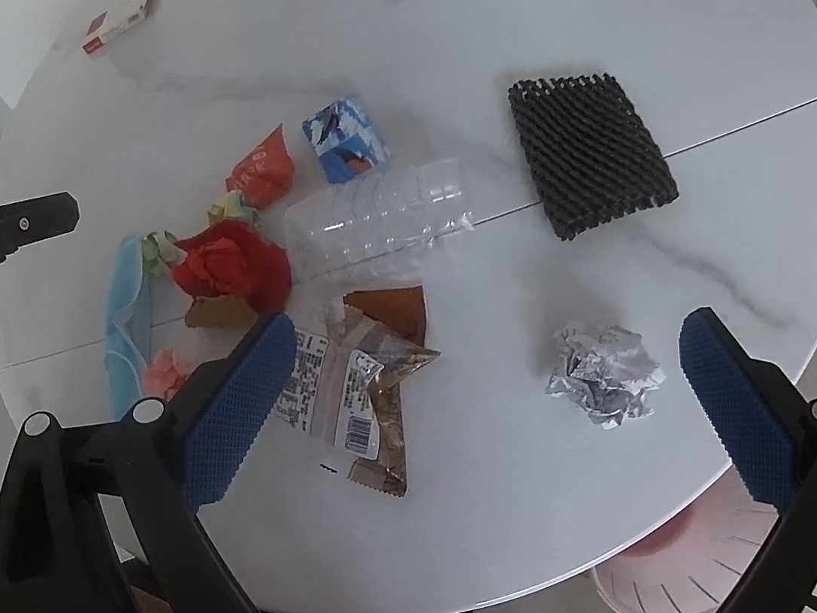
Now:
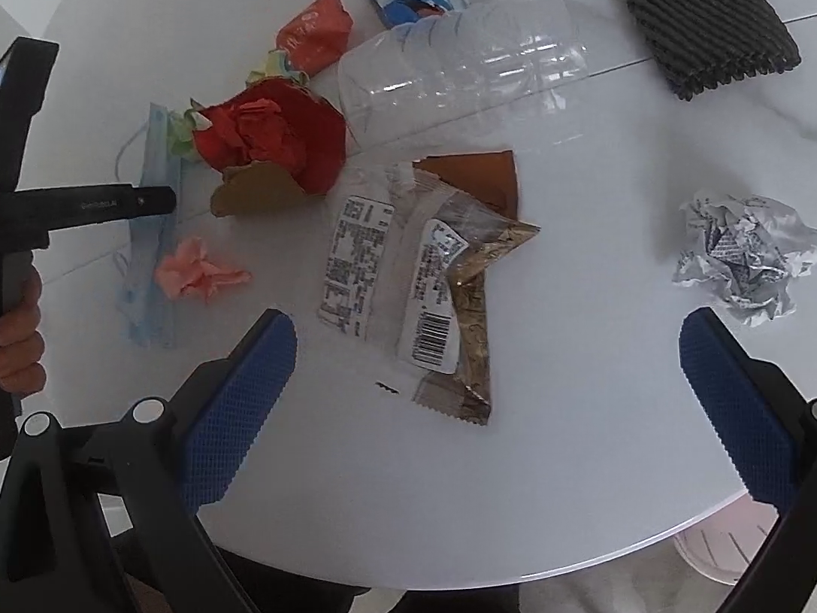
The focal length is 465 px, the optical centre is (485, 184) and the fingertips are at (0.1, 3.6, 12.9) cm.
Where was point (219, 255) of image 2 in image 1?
[189, 361]
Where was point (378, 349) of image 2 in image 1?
[320, 440]
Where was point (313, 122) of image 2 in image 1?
[264, 257]
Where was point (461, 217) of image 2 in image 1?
[378, 346]
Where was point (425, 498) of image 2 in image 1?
[360, 551]
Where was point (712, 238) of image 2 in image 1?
[572, 363]
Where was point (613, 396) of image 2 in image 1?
[502, 478]
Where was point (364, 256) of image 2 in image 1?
[306, 374]
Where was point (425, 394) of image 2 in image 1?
[357, 473]
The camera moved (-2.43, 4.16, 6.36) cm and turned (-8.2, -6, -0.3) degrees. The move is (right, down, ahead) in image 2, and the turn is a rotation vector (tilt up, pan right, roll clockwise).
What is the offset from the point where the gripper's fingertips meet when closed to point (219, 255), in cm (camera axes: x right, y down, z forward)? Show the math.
Match in image 1: (189, 361)
Lens distortion: too large to triangulate
Estimated depth ≈ 25.3 cm
Right of the camera ≈ -16.6 cm
Down from the camera ≈ 4.4 cm
Offset = (right, down, depth) - fingertips = (-16.6, 4.4, 25.3) - (0.1, 3.6, 12.9) = (-16.7, 0.8, 12.4) cm
Would closing now pinch that exact spot? no
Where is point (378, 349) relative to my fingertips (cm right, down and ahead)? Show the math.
Match in image 1: (320, 440)
Lens distortion: too large to triangulate
Estimated depth ≈ 18.9 cm
Right of the camera ≈ -4.7 cm
Down from the camera ≈ 7.2 cm
Offset = (right, down, depth) - fingertips = (-4.7, 7.2, 18.9) - (0.1, 3.6, 12.9) = (-4.8, 3.6, 6.0) cm
Would closing now pinch that exact spot? no
